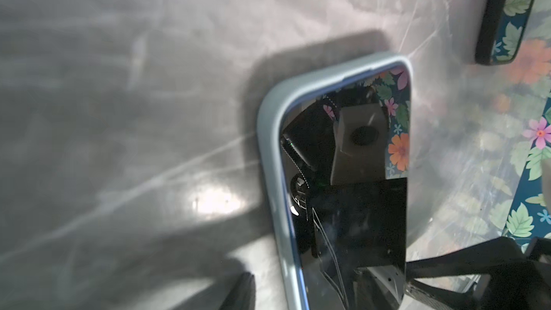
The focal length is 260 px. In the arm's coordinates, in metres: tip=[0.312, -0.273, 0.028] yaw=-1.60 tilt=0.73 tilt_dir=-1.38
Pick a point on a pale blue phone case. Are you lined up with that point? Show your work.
Pale blue phone case: pixel (269, 130)
Where the gripper would land if it went straight down: (294, 277)
Gap right in the picture ≈ -0.007 m
Gap up in the picture ≈ 0.055 m
Picture right, in the arm's axes = (cos(yaw), sin(yaw)) = (cos(-1.60), sin(-1.60)) = (-0.029, -1.000)
Picture up, in the arm's axes = (-sin(yaw), cos(yaw)) = (1.000, -0.029)
Move = gap right × picture right + gap up × picture up = -0.007 × (-0.029, -1.000) + 0.055 × (1.000, -0.029) = (0.055, 0.005) m
New position = tip + move = (0.312, -0.273) + (0.055, 0.005) = (0.367, -0.268) m
Distance to move = √(0.055² + 0.005²) = 0.055 m
Lined up (within 0.02 m)? 0.055 ≥ 0.02, so no
